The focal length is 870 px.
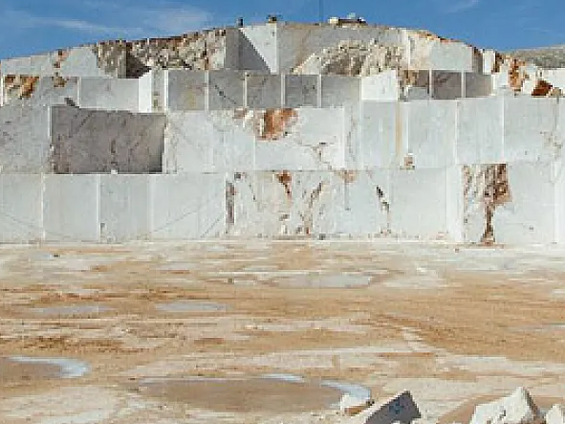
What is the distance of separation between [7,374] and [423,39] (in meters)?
19.5

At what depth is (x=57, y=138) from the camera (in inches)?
667

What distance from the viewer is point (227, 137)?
17.6 metres

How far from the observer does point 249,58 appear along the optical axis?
76.6ft

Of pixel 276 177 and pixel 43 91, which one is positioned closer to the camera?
pixel 276 177

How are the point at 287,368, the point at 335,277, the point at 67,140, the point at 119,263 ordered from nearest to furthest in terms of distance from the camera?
the point at 287,368
the point at 335,277
the point at 119,263
the point at 67,140

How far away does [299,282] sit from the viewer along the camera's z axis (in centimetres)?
878

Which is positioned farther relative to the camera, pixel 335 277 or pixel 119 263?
pixel 119 263

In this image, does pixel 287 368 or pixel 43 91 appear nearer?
pixel 287 368

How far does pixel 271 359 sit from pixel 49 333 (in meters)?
1.81

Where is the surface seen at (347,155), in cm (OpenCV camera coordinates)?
(126, -110, 1680)

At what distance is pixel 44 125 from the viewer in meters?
16.8

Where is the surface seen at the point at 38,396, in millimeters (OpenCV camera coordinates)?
(-1143, 866, 4205)

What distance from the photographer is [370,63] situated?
22.8 metres

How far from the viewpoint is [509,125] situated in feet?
49.7

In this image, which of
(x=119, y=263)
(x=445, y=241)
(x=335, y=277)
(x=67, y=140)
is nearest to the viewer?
(x=335, y=277)

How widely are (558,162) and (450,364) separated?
8.55 meters

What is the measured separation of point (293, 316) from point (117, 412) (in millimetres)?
2819

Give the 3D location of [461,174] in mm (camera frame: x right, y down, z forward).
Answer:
(2803, -583, 13464)

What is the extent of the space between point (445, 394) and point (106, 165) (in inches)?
559

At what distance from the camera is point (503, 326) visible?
5975mm

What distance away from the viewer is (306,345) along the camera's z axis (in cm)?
539

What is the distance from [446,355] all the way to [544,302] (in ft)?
7.87
